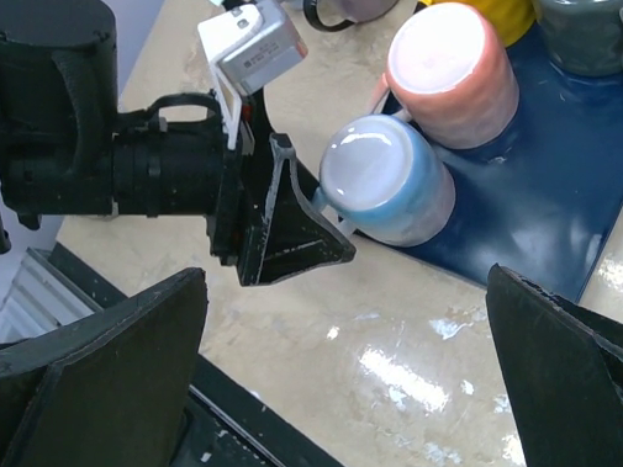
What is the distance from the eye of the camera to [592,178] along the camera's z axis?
0.341m

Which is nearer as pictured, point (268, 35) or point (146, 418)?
point (146, 418)

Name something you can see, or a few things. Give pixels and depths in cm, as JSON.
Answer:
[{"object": "pink mug", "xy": [453, 70], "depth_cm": 32.2}, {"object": "dark blue tray", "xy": [561, 187], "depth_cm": 35.1}, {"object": "light blue mug", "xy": [389, 181], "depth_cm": 33.1}]

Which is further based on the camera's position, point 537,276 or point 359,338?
point 359,338

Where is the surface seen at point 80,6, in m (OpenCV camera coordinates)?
(-0.105, -0.104, 0.226)

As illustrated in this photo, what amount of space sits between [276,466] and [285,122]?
1.092 feet

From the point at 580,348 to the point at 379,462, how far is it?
34.4 centimetres

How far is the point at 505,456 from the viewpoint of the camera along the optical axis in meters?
0.339

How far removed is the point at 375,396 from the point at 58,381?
353 millimetres

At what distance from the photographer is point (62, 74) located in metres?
0.216

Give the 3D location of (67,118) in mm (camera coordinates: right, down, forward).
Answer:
(-116, -55, 238)

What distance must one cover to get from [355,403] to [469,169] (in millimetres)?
218

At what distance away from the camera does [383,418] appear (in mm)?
393

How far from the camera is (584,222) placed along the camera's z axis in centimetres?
33.8

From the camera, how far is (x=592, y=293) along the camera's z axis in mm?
328

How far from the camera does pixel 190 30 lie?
0.637 m

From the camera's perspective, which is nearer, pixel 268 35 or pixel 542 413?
pixel 542 413

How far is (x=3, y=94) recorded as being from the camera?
0.221 meters
